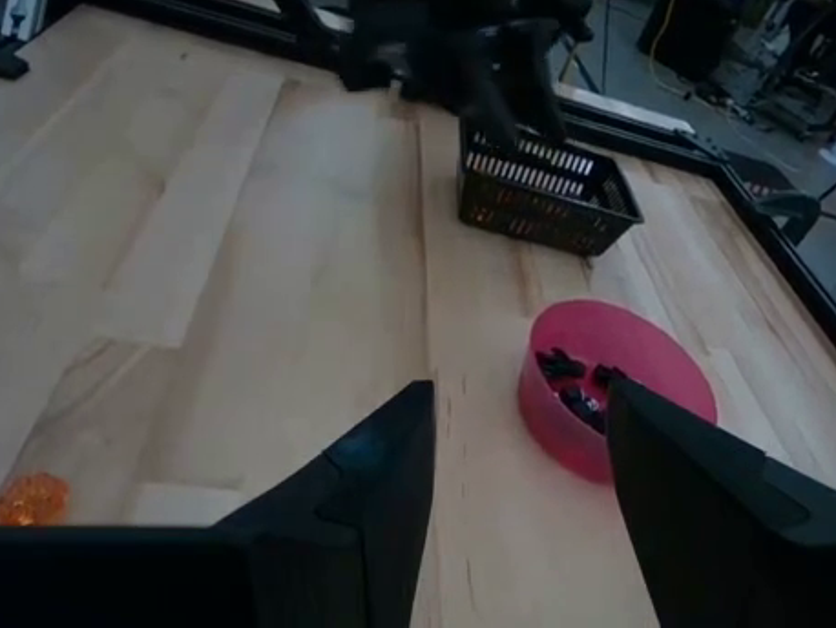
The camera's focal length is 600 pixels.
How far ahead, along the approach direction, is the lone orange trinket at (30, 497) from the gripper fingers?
Still 9.9 cm.
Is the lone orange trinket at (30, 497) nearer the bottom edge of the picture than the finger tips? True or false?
True.
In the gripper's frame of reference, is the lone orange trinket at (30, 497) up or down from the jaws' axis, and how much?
Move the gripper 10.3 cm down.
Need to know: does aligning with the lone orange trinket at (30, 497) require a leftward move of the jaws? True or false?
True.
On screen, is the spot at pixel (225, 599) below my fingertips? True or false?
True.
